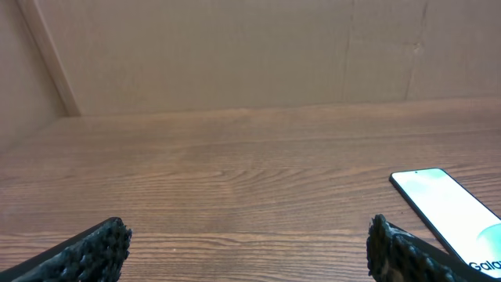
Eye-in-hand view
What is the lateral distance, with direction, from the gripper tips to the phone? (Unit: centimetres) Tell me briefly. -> My estimate is 23.6 cm right.
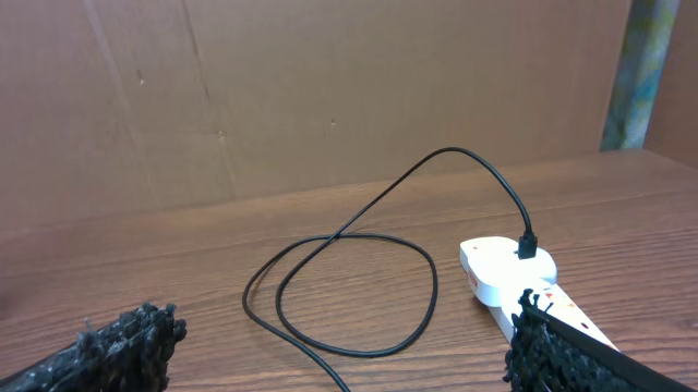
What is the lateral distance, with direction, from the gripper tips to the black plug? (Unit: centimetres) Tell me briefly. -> My estimate is 15.2 cm right.
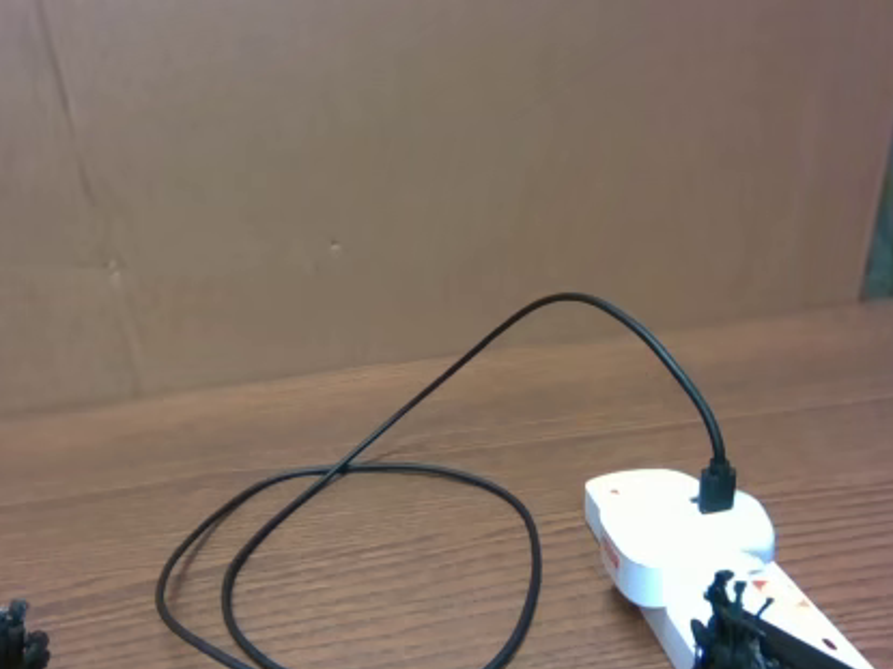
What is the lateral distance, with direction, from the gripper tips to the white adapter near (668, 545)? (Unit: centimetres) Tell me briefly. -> My estimate is 12.9 cm right.
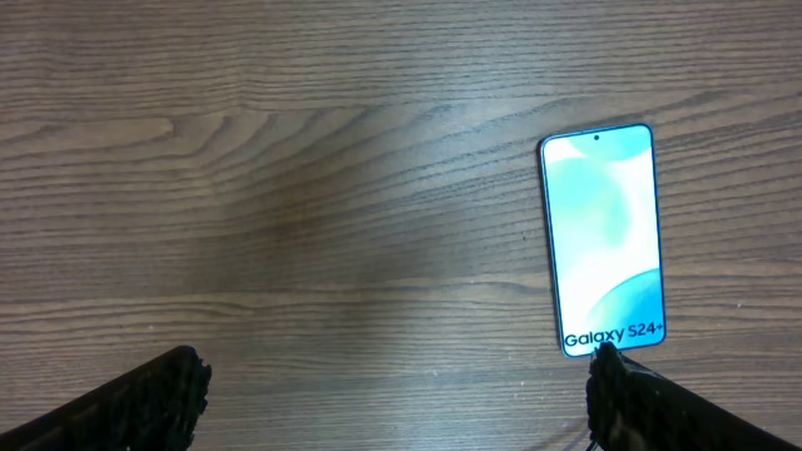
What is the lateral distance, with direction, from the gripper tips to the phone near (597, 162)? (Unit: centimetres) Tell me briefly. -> My estimate is 13.1 cm right.
